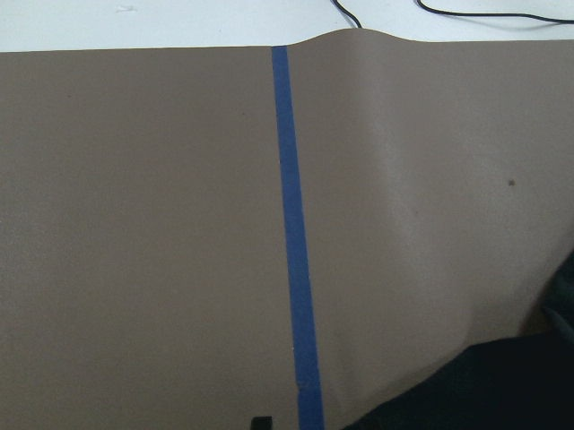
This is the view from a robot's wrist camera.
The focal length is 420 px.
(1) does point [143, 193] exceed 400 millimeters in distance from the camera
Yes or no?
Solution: no
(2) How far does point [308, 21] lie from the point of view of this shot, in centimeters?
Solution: It's roughly 46 centimeters from the lens.
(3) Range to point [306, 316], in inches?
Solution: It's 8 inches away.
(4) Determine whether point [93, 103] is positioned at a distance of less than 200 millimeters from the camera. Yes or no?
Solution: no
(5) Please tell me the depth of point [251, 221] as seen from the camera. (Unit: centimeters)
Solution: The depth is 21 centimeters.
